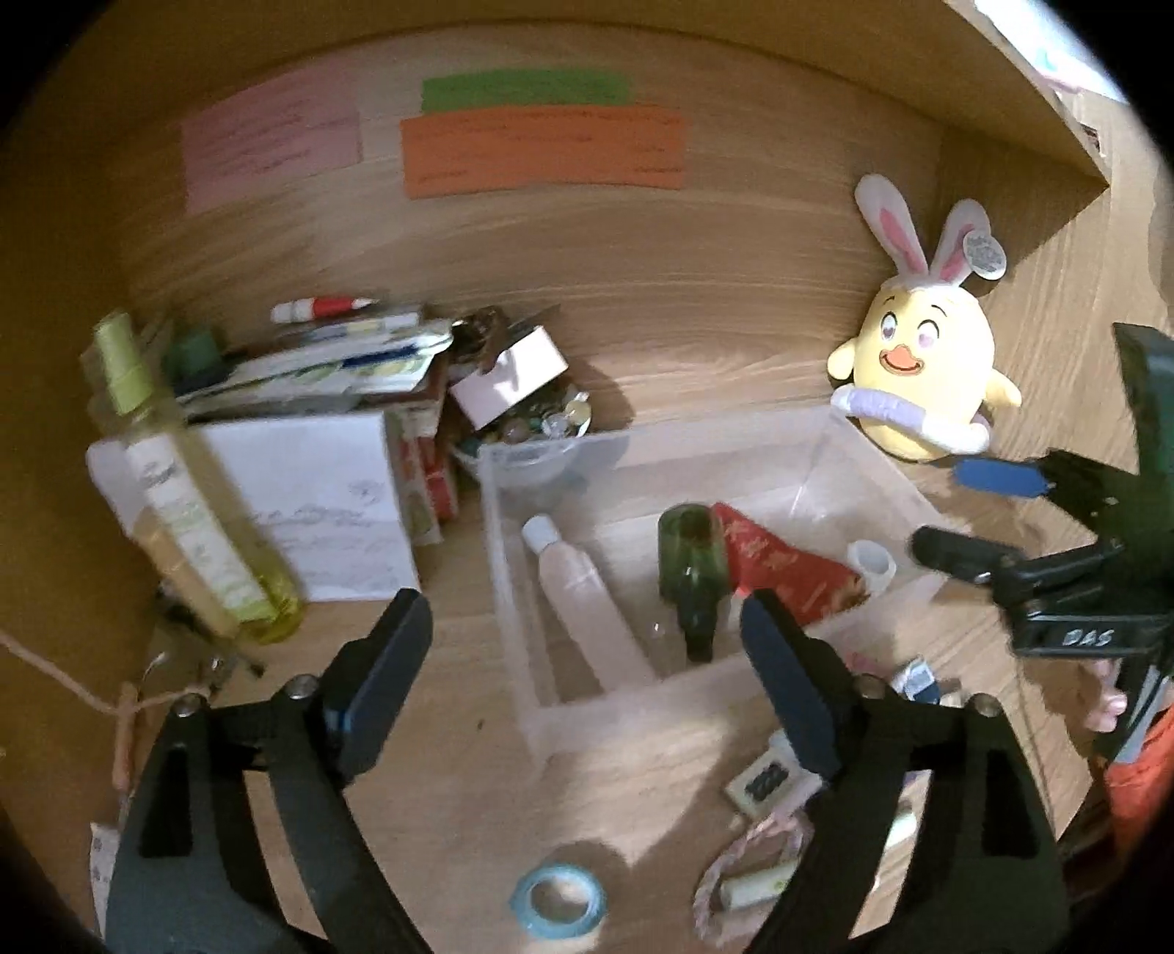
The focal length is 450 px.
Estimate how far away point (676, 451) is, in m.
0.29
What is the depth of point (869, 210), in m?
0.31
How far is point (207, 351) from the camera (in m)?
0.24
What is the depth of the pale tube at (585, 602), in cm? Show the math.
Real size ~ 3.3 cm
Endpoints: (558, 619), (608, 590)
Size in pixels = sqrt((608 - 558)**2 + (619 - 590)**2) = 58 px
Distance = focal length * real size / size in pixels = 450 * 3.3 / 58 = 25.6 cm
